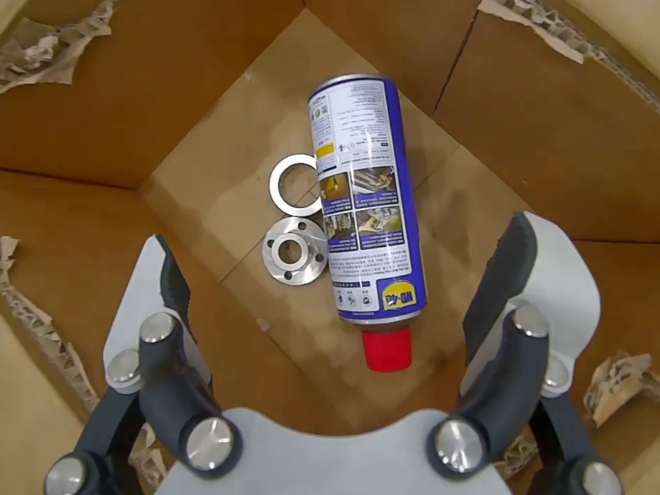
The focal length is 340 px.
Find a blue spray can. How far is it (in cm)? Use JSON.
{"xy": [365, 202], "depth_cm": 20.3}
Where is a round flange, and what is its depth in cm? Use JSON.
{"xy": [294, 251], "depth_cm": 28.1}
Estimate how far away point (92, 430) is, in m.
0.071
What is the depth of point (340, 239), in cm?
21.1
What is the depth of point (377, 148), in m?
0.202
